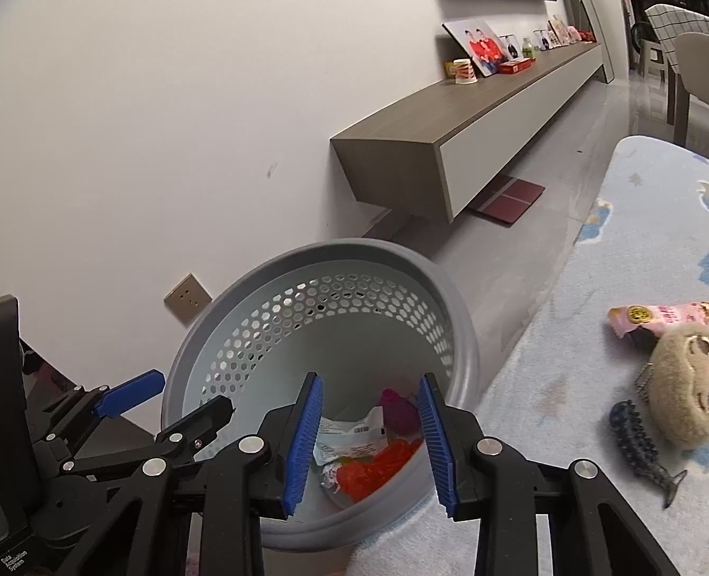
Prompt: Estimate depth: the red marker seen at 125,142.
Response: This image doesn't seem to have a red marker in it.

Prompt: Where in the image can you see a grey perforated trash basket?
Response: 316,288

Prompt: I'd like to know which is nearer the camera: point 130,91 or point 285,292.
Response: Should be point 285,292.

